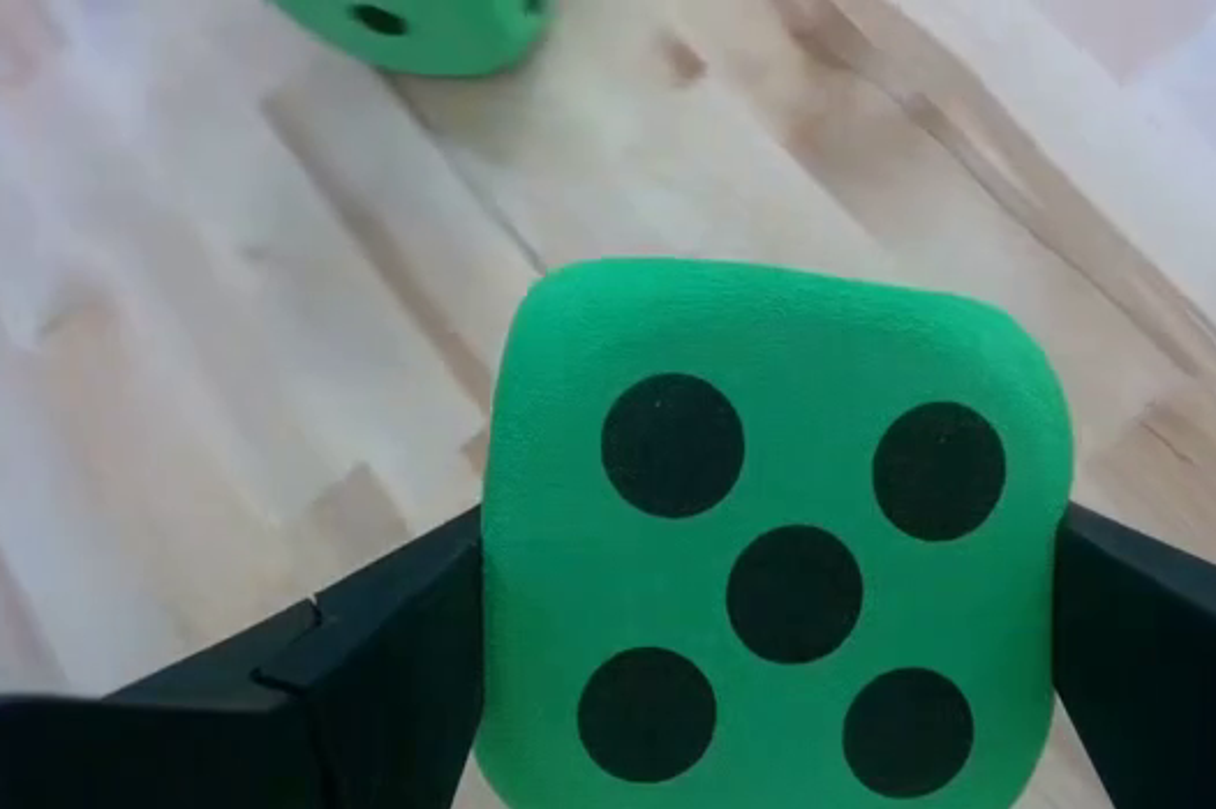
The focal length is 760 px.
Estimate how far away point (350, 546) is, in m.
0.255
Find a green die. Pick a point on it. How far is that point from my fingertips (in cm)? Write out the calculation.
Where the fingertips would meet: pixel (781, 540), depth: about 10.9 cm
Green die: pixel (782, 472), depth: about 9.0 cm
Forward = object depth - fingertip depth = 9.0 - 10.9 = -1.9 cm
Right of the fingertips: about -0.2 cm
Down from the fingertips: about -1.1 cm
Straight-line distance = sqrt(forward^2 + right^2 + down^2) = sqrt((-1.9)^2 + (-0.2)^2 + (-1.1)^2) = 2.2 cm
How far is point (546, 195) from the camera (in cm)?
25.6
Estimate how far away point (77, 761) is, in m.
0.040
